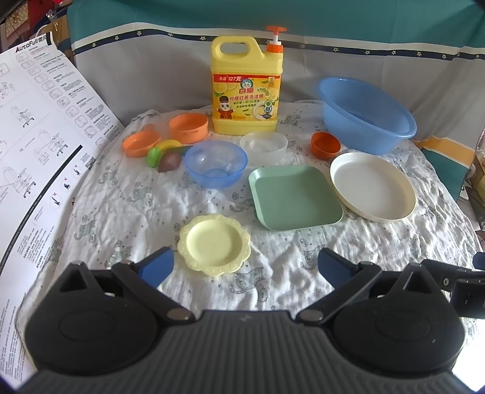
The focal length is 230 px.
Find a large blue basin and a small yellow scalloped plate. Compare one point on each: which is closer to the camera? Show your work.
Large blue basin: at (365, 114), depth ~ 57.9 cm
Small yellow scalloped plate: at (214, 244), depth ~ 30.6 cm
Compare the depths: 30.6 < 57.9
Closer to the camera: small yellow scalloped plate
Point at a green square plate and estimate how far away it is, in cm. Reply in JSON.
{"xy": [295, 197], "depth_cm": 37.6}
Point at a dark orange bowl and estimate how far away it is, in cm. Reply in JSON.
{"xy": [325, 145], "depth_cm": 46.5}
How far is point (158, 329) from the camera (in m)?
0.052
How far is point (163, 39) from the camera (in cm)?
47.5
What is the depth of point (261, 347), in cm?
4.8
